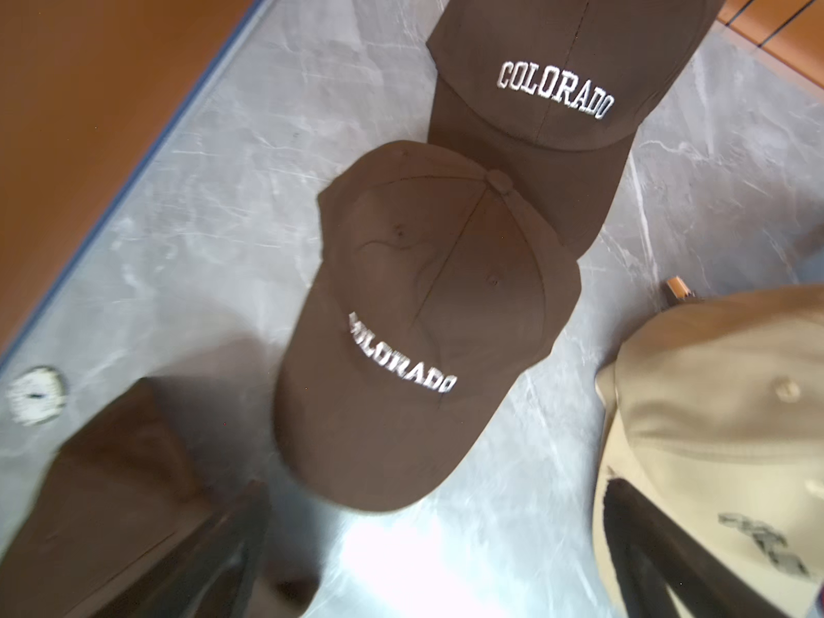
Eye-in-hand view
[request] If the beige cap at (x=777, y=393) were slid to the brown cap at (x=444, y=292), which way would it move in the image, down or up?
[reply] up
[request] In image terms, is the needed movement of the beige cap at (x=777, y=393) to the left or to the right to align it with the gripper?
[reply] left
[request] For a robot that picked up the beige cap at (x=777, y=393), which way would it carry it to reach the brown cap at (x=444, y=292), left or right in the frame?
[reply] left
